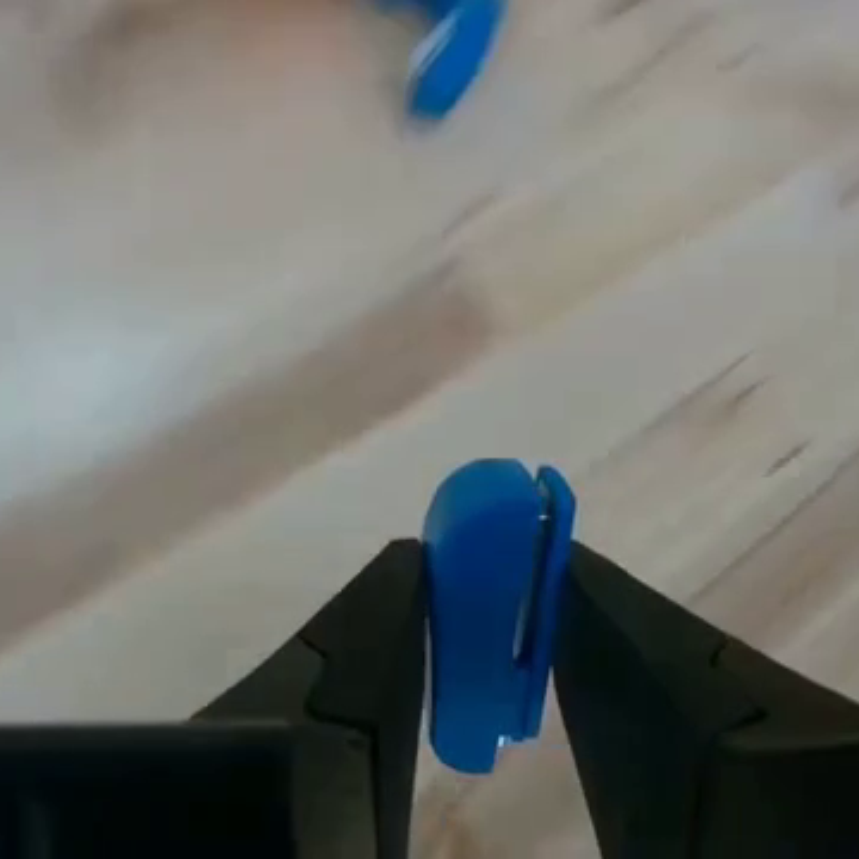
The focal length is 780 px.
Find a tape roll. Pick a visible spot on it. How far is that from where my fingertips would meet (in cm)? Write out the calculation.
Where the fingertips would meet: at (494, 572), depth ≈ 11.0 cm
Tape roll: at (485, 614), depth ≈ 10.0 cm
Ahead = object depth - fingertip depth = 10.0 - 11.0 = -1.0 cm
Right of the fingertips ≈ -0.2 cm
Down from the fingertips ≈ 0.4 cm
Distance = √(ahead² + right² + down²) = √((-1.0)² + (-0.2)² + 0.4²) = 1.1 cm
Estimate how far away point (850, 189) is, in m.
0.285
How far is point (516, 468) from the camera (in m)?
0.101
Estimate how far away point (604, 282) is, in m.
0.245
